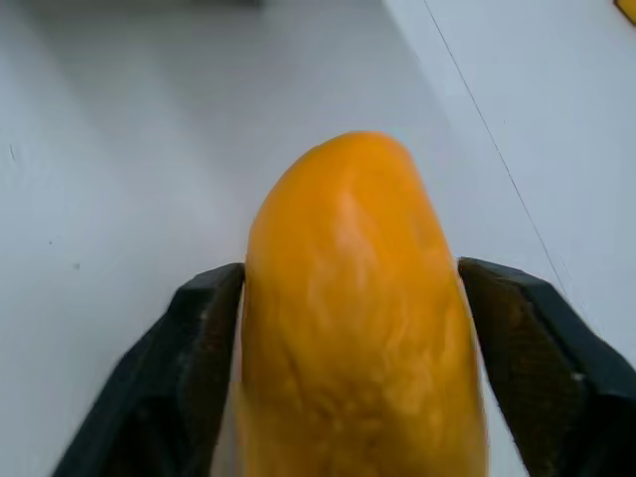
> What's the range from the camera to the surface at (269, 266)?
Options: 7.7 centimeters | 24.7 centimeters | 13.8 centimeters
7.7 centimeters
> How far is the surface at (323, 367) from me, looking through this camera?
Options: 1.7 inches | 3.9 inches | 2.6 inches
2.6 inches
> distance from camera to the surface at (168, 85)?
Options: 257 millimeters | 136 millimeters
136 millimeters
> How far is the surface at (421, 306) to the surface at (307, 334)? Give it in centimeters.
2.2 centimeters.
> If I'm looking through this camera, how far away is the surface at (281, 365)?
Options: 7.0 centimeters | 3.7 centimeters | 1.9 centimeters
7.0 centimeters
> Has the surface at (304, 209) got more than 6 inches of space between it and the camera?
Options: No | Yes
No
